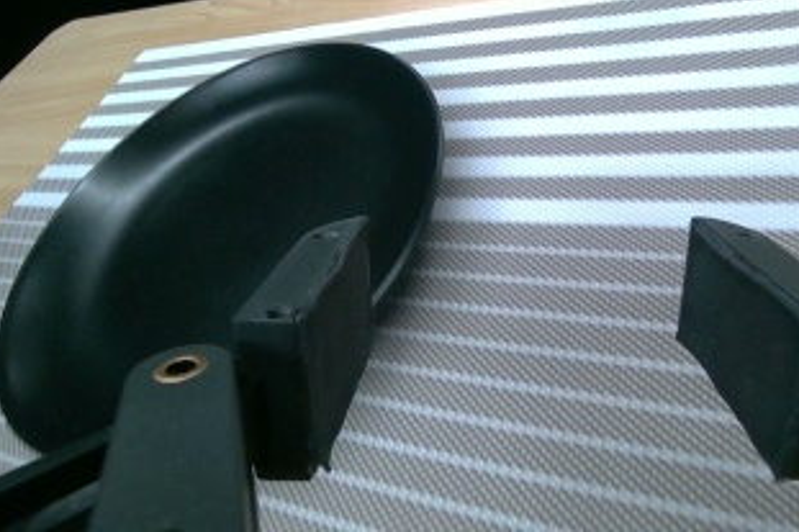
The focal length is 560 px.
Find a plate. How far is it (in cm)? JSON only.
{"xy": [296, 145], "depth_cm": 28.0}
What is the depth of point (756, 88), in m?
0.218
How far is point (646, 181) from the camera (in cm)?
21.0
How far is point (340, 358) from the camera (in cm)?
8.2
